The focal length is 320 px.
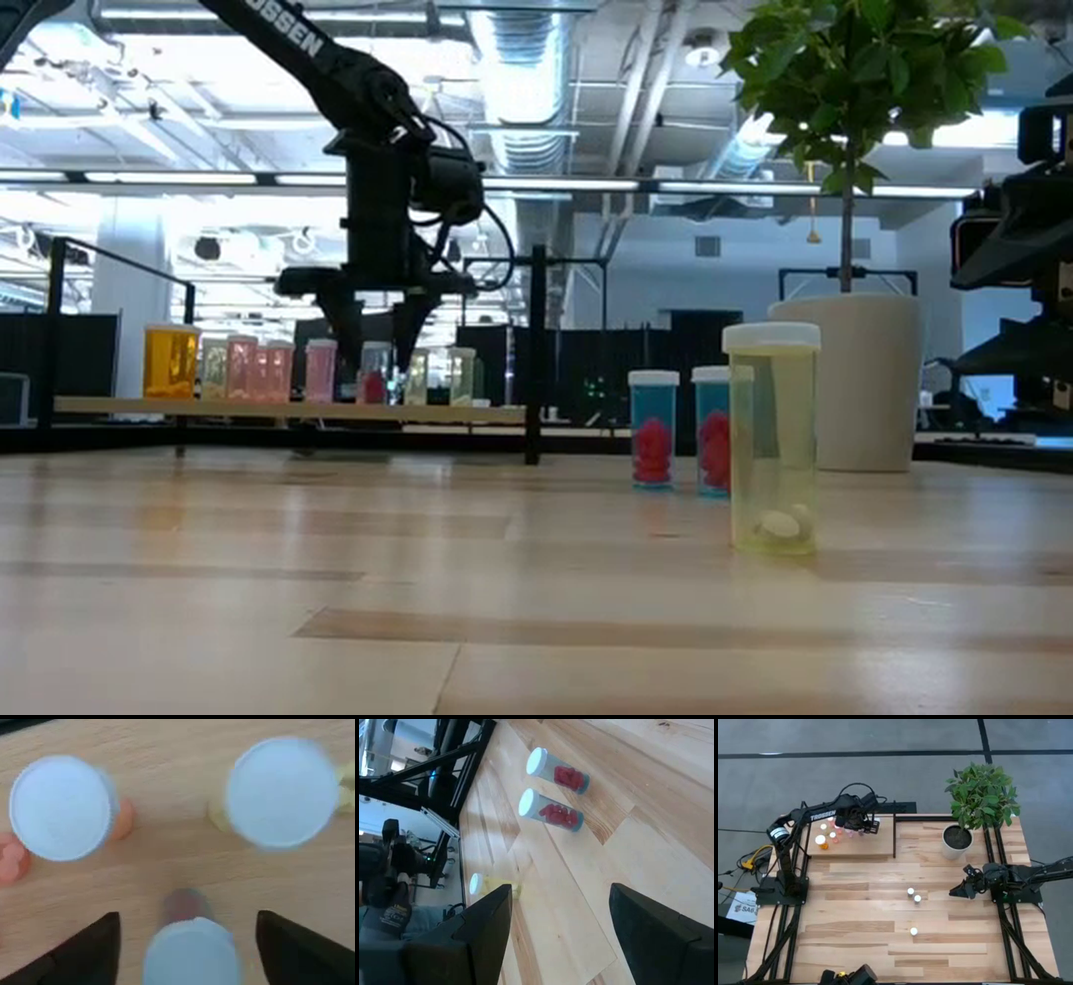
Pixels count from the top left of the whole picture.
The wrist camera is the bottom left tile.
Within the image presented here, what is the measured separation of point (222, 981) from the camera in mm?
82

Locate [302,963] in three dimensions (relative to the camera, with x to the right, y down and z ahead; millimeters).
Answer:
(31, 28, 79)

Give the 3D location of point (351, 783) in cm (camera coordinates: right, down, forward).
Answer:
(7.0, -2.7, 13.4)

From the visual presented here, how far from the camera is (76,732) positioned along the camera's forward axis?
13.8 cm

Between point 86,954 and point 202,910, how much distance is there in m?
0.080

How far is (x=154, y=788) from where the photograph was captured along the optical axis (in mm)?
140

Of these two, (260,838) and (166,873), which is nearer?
(260,838)

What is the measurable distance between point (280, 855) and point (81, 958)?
10.1cm

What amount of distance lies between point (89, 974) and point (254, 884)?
92 mm

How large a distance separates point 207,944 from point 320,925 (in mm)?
85

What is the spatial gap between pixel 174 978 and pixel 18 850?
0.094m

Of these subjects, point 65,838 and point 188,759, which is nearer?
point 65,838

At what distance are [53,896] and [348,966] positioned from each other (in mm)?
120

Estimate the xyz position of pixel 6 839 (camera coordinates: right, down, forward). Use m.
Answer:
(-0.075, -0.005, 0.136)

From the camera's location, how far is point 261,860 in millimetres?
143

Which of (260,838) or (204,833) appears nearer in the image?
(260,838)

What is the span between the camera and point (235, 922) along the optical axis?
0.475ft

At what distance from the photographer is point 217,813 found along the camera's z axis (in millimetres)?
135

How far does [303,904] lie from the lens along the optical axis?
0.144 metres

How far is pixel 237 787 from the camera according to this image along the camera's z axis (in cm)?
7.8

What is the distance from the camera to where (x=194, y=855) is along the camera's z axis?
0.467 feet
